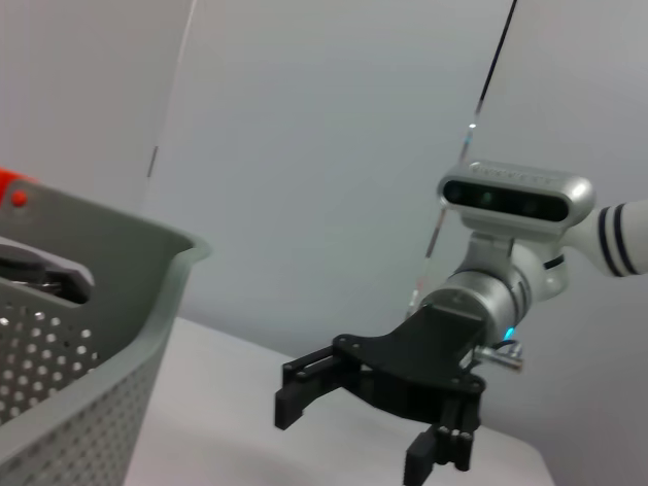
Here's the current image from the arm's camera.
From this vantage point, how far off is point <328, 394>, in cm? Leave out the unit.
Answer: 71.7
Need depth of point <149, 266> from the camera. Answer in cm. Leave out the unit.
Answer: 35.4
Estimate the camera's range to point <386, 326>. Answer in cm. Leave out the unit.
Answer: 85.7
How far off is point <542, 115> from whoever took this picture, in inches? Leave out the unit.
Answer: 31.3
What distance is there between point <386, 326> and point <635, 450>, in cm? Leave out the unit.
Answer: 34.2
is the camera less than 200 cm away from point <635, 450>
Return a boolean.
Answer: True
